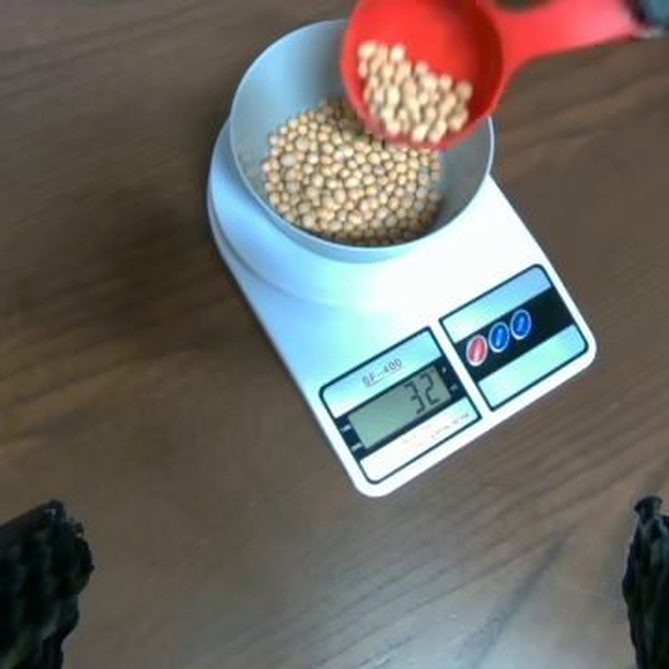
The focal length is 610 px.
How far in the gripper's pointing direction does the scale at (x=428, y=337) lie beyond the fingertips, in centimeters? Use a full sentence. The approach-axis offset between the TCP and the scale at (x=428, y=337) is 21.2 centimeters.
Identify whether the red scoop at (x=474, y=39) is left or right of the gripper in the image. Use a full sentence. Relative to the end effector, the red scoop at (x=474, y=39) falls on the right.
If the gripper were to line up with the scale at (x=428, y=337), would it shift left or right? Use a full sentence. Relative to my fingers, the scale at (x=428, y=337) is on my right.
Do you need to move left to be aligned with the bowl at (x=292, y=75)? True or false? True
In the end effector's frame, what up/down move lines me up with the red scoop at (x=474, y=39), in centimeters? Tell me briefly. Move the gripper 7.2 centimeters up.
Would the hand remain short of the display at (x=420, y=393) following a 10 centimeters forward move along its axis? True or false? True
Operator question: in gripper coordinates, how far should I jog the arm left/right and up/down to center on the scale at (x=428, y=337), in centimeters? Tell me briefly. Shift 3.5 centimeters to the right and 6.8 centimeters down.
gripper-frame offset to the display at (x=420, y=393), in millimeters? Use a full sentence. The gripper should go 31 millimeters to the right, 91 millimeters down and 195 millimeters forward.
